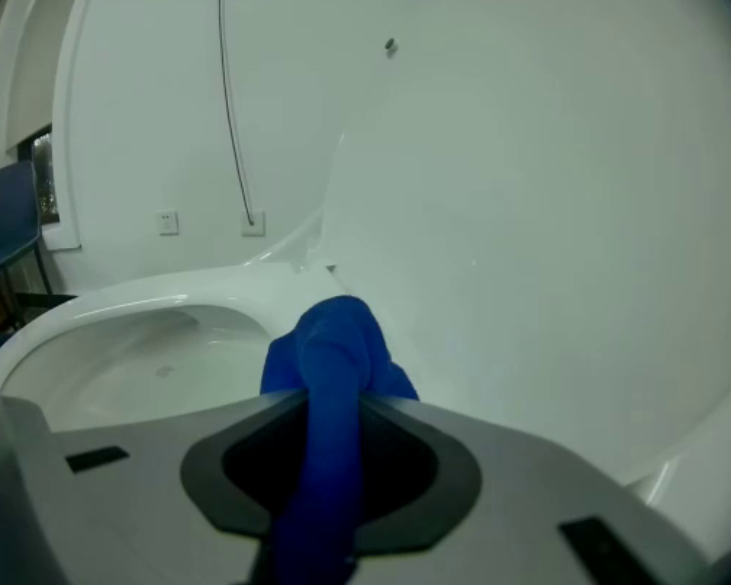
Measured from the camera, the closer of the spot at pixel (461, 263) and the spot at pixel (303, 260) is the spot at pixel (461, 263).
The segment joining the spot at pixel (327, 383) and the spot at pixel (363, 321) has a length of 36 mm.
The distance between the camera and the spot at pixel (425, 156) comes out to 183 mm.
